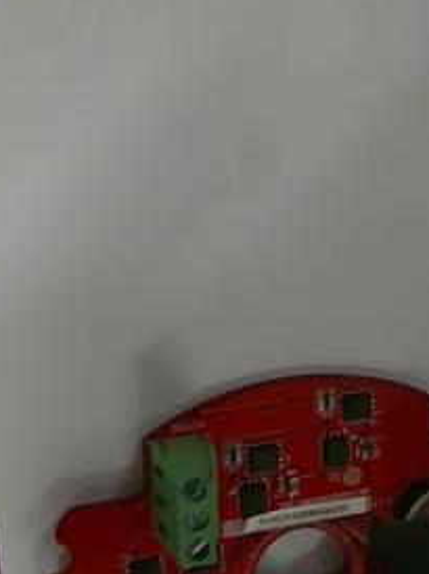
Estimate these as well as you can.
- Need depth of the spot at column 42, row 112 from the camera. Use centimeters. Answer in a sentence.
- I'd estimate 12.4 cm.
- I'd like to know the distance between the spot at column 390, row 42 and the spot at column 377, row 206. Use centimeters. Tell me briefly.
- Somewhere around 2.8 cm.
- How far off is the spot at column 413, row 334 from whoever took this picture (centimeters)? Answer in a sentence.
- That's 15.4 cm.
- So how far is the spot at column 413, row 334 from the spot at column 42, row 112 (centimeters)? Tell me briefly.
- Best guess: 7.8 cm.
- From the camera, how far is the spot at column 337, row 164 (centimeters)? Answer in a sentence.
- It's about 13.9 cm away.
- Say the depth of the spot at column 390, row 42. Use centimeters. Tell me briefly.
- Looks like 13.3 cm.
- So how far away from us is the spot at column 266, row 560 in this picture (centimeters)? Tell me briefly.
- Looks like 15.9 cm.
